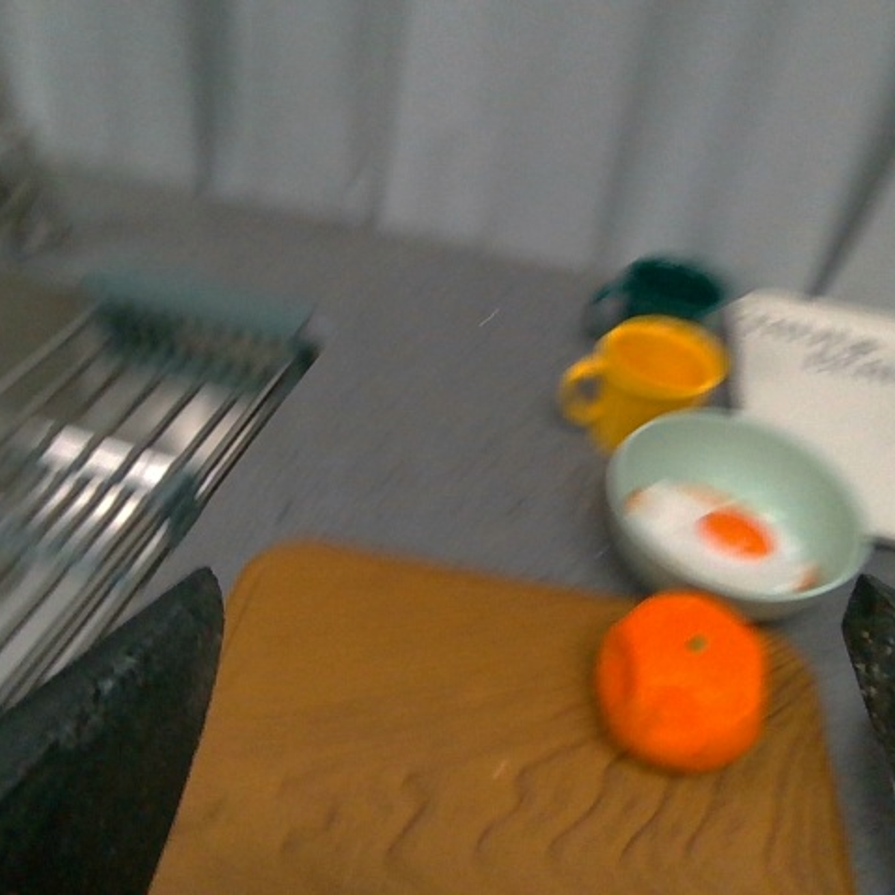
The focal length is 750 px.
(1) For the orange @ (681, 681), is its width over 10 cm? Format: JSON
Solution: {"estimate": false}
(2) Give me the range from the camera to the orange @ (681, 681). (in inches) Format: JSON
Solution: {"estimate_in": 11.9}
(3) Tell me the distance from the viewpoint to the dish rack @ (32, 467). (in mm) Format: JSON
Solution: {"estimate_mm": 511}
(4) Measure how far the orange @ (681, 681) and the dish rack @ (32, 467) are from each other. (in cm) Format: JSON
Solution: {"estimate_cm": 44.6}
